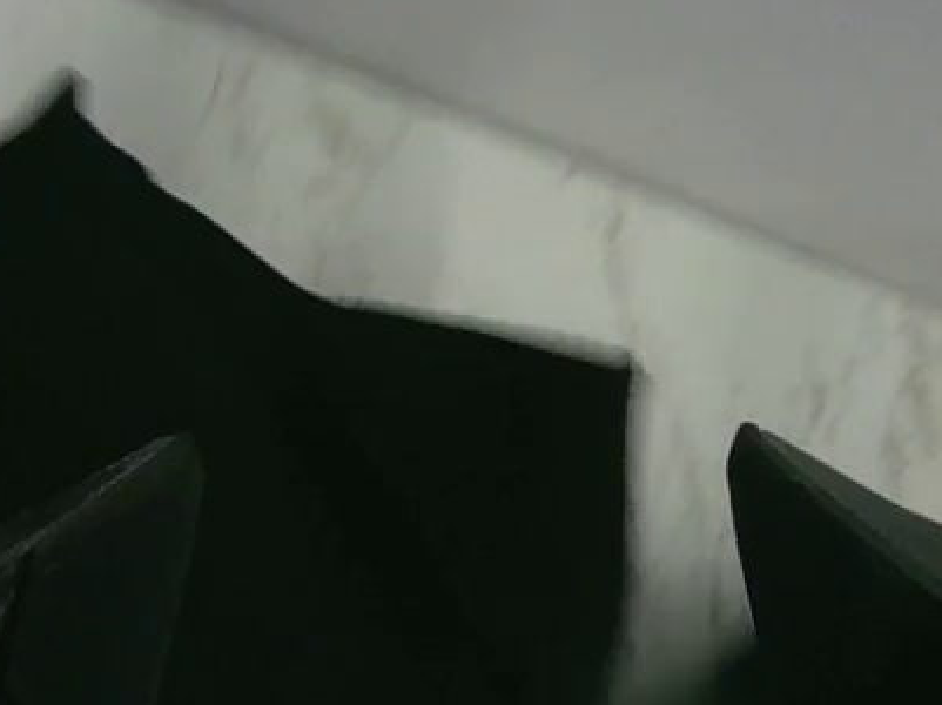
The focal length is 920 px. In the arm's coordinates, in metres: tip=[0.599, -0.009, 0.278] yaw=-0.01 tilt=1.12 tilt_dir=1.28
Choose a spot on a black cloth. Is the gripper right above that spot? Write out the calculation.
Black cloth: pixel (393, 645)
Spot straight below the gripper: (154, 478)
Error right in the image ≈ 0.098 m
Error up in the image ≈ -0.069 m
Image right, in the arm's axes = (cos(yaw), sin(yaw)) = (cos(-0.01), sin(-0.01)) = (1.000, -0.010)
Image up, in the arm's axes = (-sin(yaw), cos(yaw)) = (0.010, 1.000)
Move = error right × image right + error up × image up = 0.098 × (1.000, -0.010) + (-0.069) × (0.010, 1.000) = (0.097, -0.070) m
Goal = tip + move = (0.599, -0.009) + (0.097, -0.070) = (0.696, -0.079) m
Length of the move = √(0.097² + (-0.070)²) = 0.120 m
Lined up (within 0.02 m)? 0.120 ≥ 0.02, so no
